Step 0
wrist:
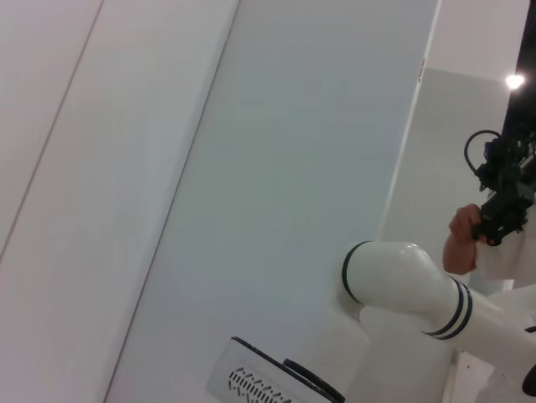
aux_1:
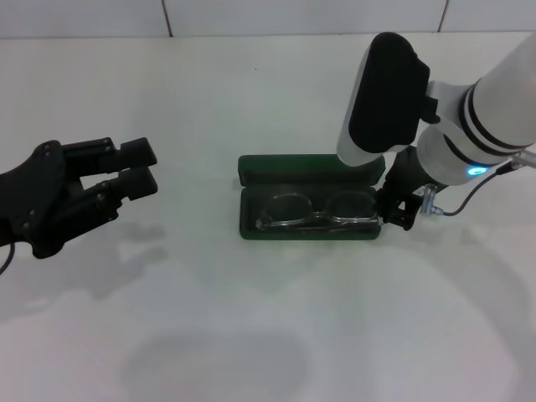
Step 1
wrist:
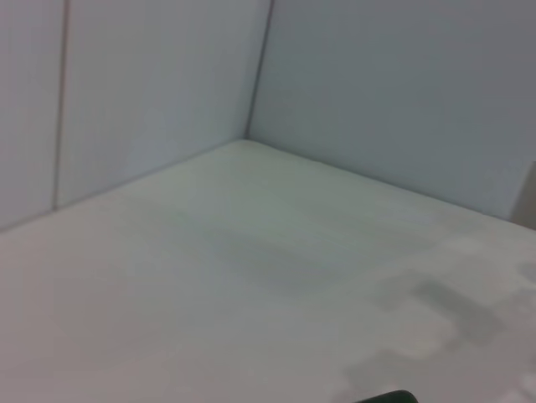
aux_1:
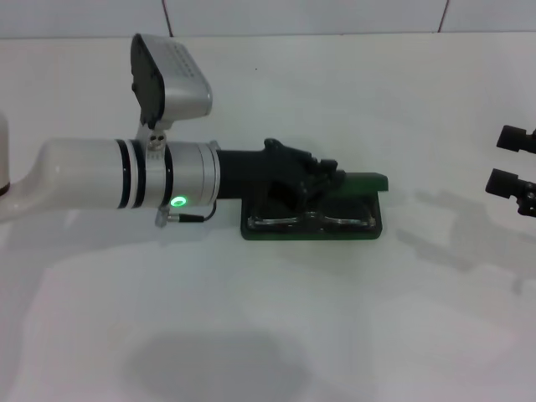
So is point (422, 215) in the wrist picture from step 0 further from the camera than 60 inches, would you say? Yes
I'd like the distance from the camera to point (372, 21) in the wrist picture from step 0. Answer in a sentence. It's about 39.4 inches away.
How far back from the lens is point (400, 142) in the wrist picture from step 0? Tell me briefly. Somewhere near 36.5 inches.
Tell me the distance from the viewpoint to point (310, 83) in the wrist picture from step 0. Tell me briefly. 38.7 inches from the camera.
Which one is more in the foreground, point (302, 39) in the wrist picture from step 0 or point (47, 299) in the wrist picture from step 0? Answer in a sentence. Point (47, 299) in the wrist picture from step 0 is nearer the lens.
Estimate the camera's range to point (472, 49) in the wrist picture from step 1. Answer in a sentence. I'd say 24.9 inches.
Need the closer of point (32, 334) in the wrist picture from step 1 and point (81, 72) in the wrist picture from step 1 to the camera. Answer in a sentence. The nearer one is point (32, 334) in the wrist picture from step 1.
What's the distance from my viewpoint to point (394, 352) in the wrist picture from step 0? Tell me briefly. About 75.3 inches from the camera.
